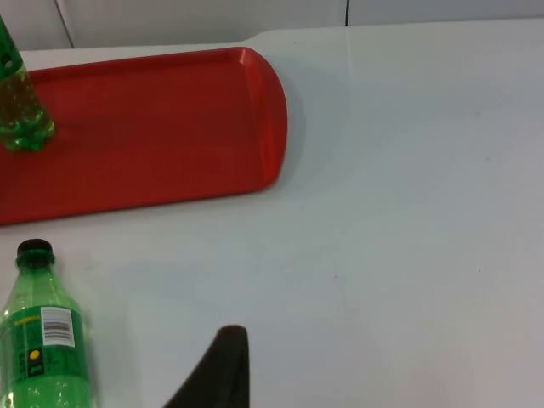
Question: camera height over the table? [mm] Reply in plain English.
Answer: The lens's height over the table is 386 millimeters.

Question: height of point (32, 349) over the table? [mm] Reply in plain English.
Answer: Measured up from the table, point (32, 349) is at 58 millimeters.

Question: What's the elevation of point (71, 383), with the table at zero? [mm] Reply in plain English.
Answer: Point (71, 383) is 46 millimeters above the table.

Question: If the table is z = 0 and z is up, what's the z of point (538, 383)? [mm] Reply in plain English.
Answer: Measured up from the table, point (538, 383) is at 0 millimeters.

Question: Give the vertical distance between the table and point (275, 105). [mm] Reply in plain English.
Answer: Relative to the table, the height of point (275, 105) is 20 millimeters.

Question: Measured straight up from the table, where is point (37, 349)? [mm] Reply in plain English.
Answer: Measured up from the table, point (37, 349) is at 58 millimeters.

